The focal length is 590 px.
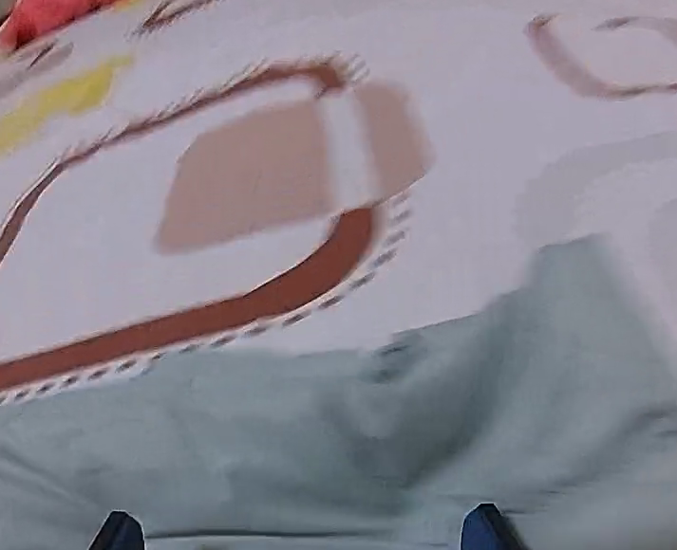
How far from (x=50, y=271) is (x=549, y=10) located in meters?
0.358

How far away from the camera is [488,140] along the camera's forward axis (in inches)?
10.01

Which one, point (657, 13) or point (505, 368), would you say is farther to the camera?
point (657, 13)

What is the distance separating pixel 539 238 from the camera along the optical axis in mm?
200

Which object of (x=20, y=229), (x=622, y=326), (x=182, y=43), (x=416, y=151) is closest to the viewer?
(x=622, y=326)

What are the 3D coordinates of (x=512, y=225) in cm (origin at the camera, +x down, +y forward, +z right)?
(-2.0, 20.9, 6.4)

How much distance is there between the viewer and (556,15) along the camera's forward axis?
354 mm

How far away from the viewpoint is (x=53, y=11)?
98.4 cm

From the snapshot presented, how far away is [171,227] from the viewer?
26.9 cm

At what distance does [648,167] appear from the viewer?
215 mm

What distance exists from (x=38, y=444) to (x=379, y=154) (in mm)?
189

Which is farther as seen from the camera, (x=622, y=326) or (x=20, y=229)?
(x=20, y=229)

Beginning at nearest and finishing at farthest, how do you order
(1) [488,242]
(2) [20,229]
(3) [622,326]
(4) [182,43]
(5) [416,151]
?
(3) [622,326] → (1) [488,242] → (5) [416,151] → (2) [20,229] → (4) [182,43]

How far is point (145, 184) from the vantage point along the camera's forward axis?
0.311 meters

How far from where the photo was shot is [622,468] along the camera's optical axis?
0.425ft

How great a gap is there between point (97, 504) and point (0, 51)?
1240mm

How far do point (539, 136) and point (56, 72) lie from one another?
0.619 m

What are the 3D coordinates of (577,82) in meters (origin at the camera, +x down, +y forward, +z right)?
(-0.105, 0.278, 0.125)

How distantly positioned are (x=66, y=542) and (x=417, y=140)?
220 mm

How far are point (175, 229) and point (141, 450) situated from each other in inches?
5.36

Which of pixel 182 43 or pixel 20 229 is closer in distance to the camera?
pixel 20 229

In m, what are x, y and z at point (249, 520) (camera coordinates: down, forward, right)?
(0.063, 0.140, -0.023)

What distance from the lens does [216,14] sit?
573mm
